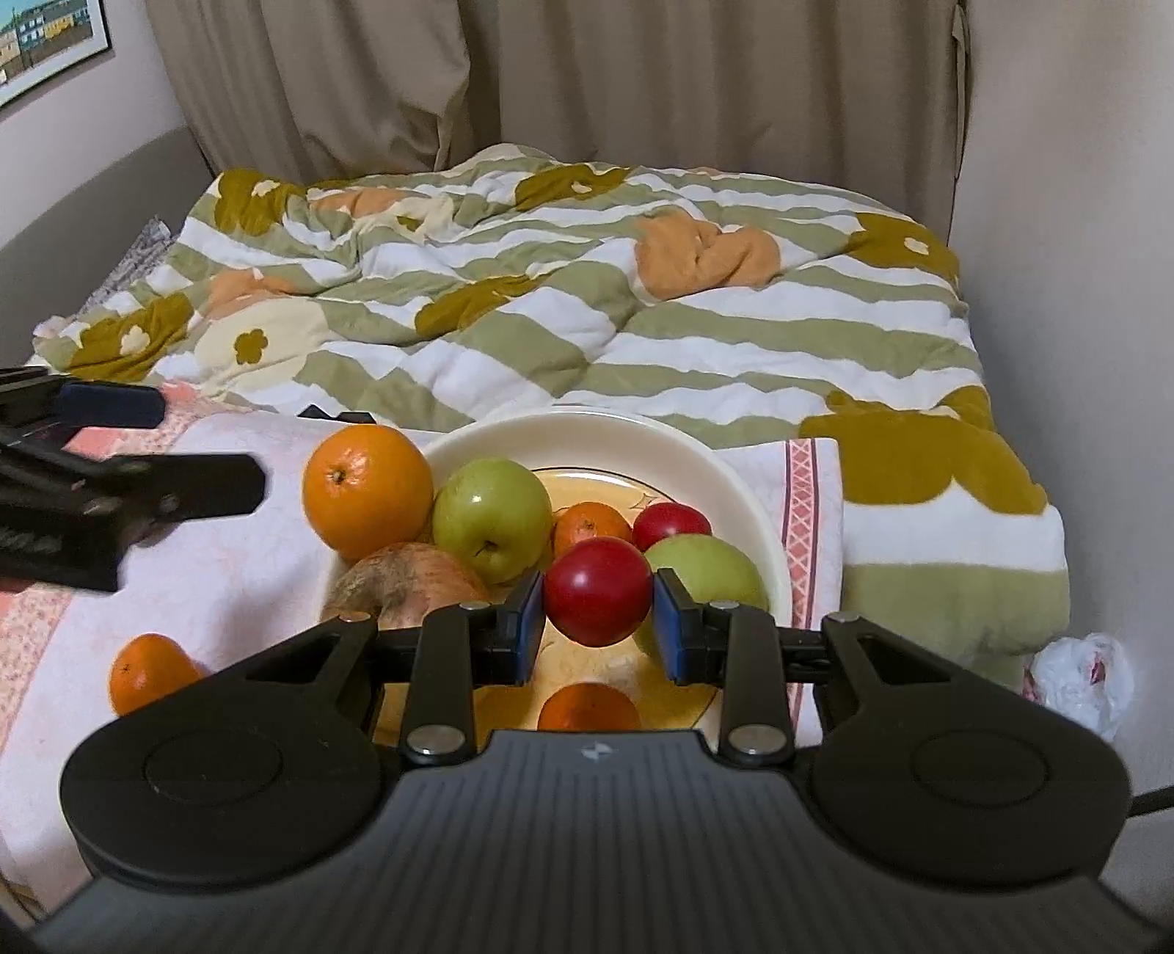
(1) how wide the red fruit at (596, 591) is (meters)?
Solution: About 0.028 m.
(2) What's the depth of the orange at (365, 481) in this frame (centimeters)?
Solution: About 20.3 cm.
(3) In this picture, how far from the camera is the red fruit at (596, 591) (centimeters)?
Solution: About 12.9 cm.
